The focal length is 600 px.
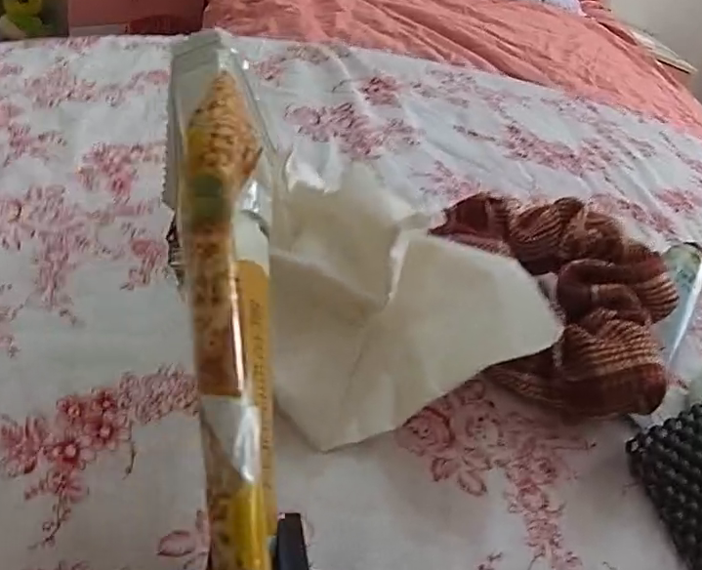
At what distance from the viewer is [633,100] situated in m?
1.377

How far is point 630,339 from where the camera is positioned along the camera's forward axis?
161 mm

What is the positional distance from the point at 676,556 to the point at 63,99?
32.5 centimetres

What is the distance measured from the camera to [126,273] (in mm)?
186

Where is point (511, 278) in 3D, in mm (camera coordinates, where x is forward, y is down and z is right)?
(160, -3, 44)

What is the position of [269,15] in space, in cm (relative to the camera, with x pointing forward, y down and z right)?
(120.3, -59.0, -15.3)

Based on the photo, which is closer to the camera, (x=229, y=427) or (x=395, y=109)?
(x=229, y=427)

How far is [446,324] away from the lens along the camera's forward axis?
0.503 ft

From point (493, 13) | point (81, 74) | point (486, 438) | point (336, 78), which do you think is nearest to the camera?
point (486, 438)

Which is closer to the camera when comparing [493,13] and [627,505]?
[627,505]

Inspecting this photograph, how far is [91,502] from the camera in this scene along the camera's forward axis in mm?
126

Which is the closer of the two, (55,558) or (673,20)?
(55,558)

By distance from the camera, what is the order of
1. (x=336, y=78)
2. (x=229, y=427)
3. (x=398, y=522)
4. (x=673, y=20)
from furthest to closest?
1. (x=673, y=20)
2. (x=336, y=78)
3. (x=398, y=522)
4. (x=229, y=427)

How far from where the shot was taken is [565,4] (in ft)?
6.307

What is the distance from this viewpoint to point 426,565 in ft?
0.439

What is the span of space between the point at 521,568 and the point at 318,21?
4.155 ft

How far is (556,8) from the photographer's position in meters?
1.888

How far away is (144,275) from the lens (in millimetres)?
187

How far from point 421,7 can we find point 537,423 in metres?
1.580

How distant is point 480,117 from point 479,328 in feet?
0.710

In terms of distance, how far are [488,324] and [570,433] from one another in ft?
0.173

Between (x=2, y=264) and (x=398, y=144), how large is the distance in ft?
0.607

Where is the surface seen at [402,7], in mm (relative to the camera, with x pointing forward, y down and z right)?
(1426, -715, 152)
